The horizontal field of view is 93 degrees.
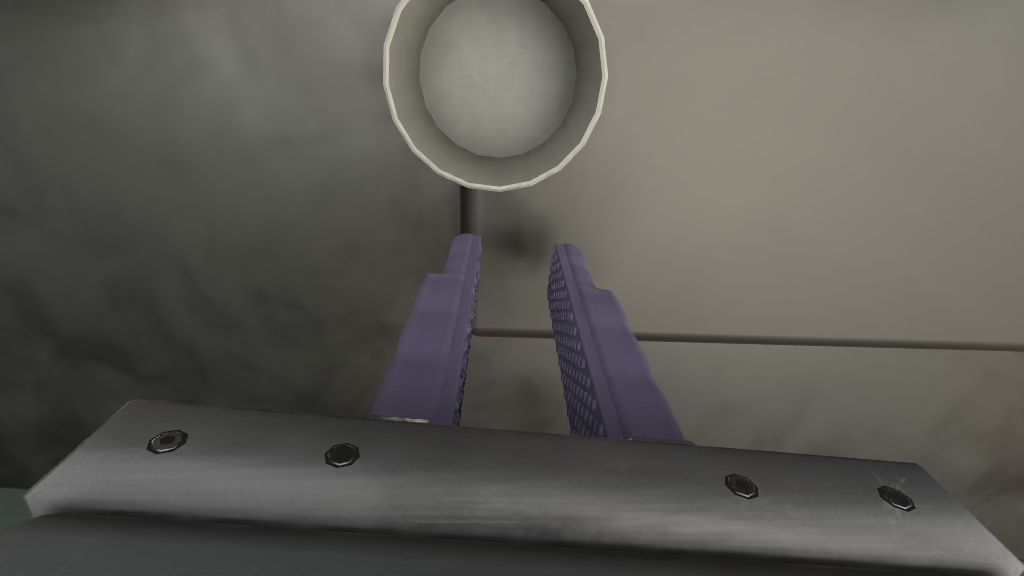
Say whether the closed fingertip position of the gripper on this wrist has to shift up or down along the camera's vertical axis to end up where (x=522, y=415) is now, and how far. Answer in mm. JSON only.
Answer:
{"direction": "down", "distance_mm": 88}

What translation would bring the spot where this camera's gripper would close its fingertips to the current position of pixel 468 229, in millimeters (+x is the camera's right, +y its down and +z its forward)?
(-22, -18, 23)

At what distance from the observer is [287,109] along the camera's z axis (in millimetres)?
231

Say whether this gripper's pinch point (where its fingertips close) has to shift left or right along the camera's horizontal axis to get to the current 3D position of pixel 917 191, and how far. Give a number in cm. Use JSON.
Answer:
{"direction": "right", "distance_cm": 18.3}

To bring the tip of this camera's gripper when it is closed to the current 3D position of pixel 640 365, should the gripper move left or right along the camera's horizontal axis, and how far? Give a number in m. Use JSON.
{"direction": "right", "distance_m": 0.031}

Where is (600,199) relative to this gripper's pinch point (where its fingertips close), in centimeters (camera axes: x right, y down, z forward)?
(3.9, -3.1, 1.6)

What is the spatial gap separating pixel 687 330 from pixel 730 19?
141mm

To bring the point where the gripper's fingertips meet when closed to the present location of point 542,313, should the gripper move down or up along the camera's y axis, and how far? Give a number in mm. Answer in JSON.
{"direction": "down", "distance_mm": 22}

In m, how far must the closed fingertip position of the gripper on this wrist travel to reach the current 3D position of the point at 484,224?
0.032

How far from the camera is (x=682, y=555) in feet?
0.209

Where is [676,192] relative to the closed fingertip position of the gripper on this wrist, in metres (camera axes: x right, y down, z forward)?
(0.073, -0.034, 0.015)

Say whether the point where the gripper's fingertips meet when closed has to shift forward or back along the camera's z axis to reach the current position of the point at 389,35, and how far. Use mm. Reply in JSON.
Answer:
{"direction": "back", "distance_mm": 57}

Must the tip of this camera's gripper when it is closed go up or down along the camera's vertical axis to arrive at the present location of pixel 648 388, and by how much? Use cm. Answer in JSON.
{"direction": "down", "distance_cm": 3.2}

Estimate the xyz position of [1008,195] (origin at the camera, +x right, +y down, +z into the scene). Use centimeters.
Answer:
(22.7, -4.2, 22.5)

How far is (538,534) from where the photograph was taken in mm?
62

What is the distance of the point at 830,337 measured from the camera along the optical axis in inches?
10.03

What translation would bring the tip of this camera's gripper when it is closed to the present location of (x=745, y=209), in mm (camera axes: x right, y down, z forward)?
(106, -27, 18)

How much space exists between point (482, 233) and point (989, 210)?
23.5 centimetres

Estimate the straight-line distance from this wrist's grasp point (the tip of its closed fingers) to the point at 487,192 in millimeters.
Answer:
39

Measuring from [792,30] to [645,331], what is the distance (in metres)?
0.144
